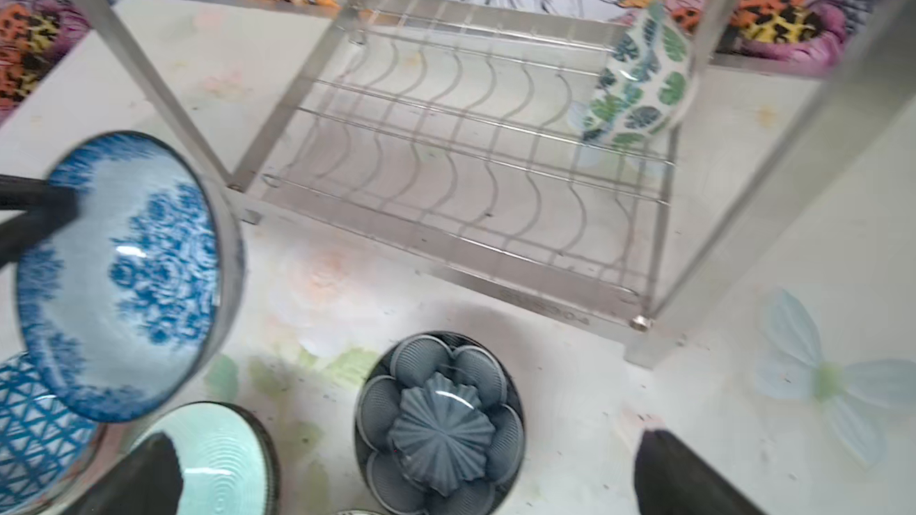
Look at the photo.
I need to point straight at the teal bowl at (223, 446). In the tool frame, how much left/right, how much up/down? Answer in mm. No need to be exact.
left 129 millimetres and down 216 millimetres
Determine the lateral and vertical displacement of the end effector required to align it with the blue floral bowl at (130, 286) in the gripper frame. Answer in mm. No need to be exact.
left 144 millimetres and down 66 millimetres
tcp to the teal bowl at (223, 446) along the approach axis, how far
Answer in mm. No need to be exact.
162 millimetres
